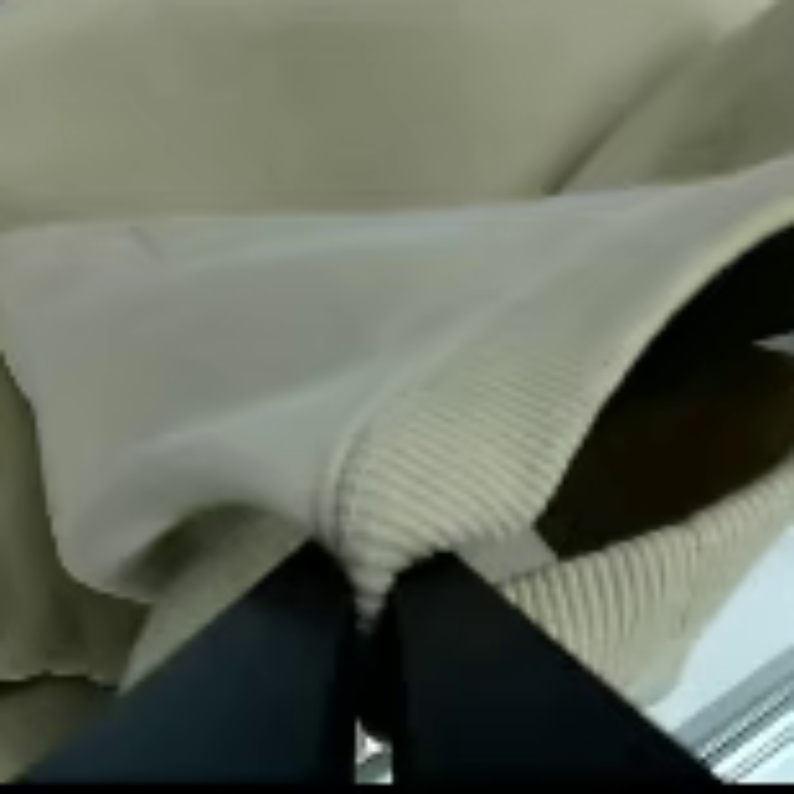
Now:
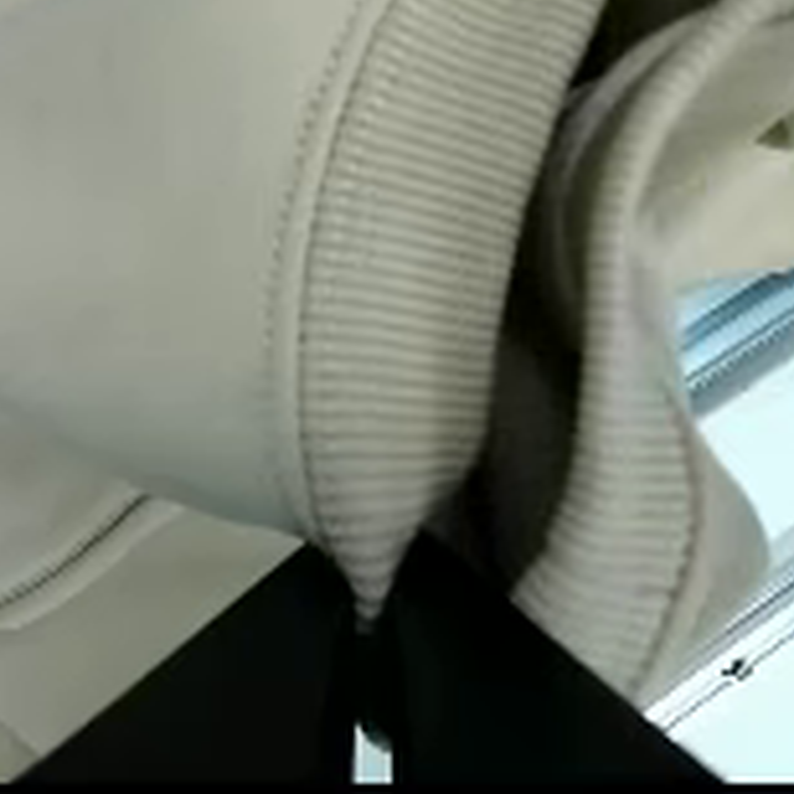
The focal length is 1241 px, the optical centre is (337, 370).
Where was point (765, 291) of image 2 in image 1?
hidden
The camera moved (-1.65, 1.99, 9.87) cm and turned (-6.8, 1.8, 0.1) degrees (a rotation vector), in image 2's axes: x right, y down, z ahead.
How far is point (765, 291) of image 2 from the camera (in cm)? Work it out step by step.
In image 1: hidden, so can't triangulate
Estimated depth ≈ 42.4 cm
